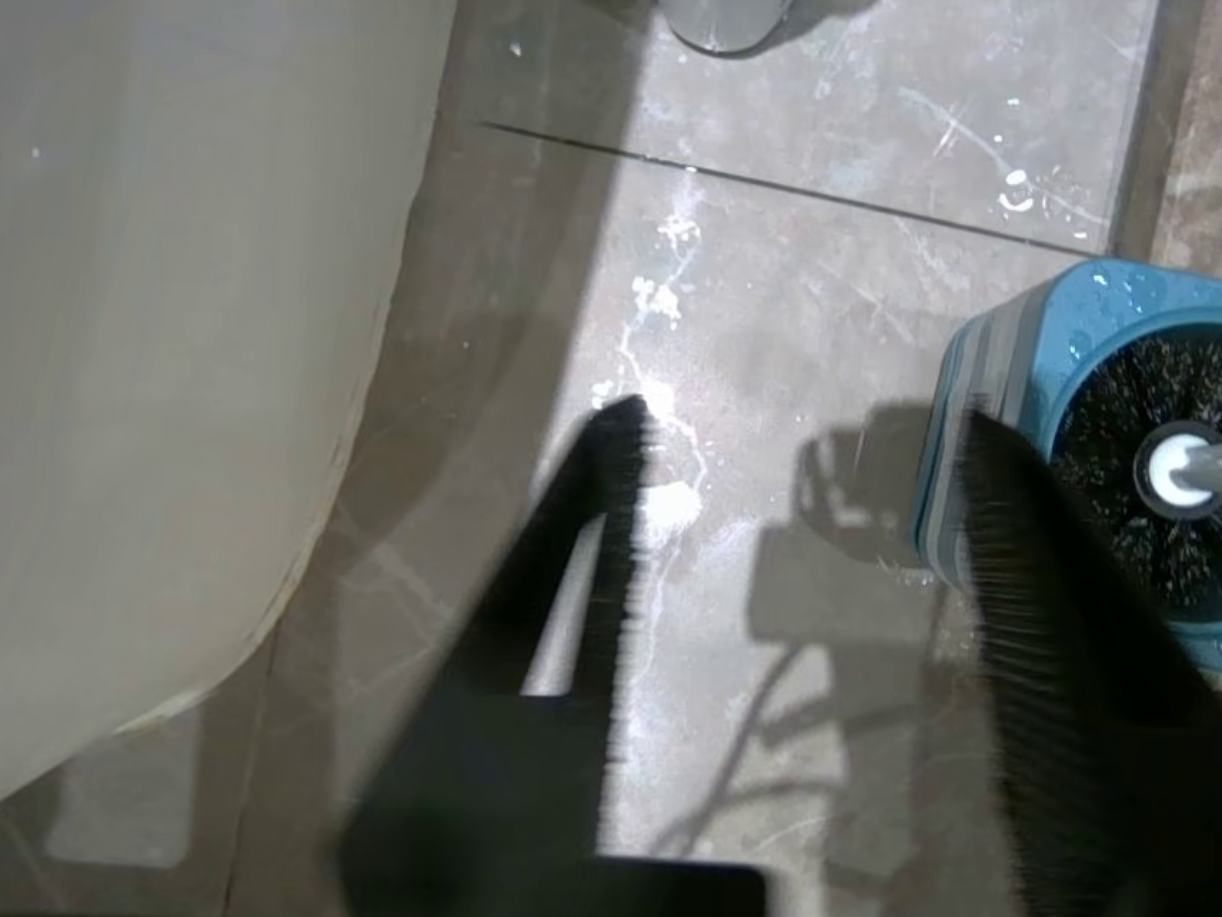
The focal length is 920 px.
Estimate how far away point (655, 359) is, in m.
0.41
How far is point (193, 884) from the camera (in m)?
0.45
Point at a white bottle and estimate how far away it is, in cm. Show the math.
Pixel: (727, 7)
Opposite edges: (661, 7), (787, 7)
Apparent size = 787 - 661 = 126 px
True size ≈ 5.2 cm
Depth = focal length · true size / apparent size = 920 · 5.2 / 126 = 38.0 cm
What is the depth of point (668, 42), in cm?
39.7
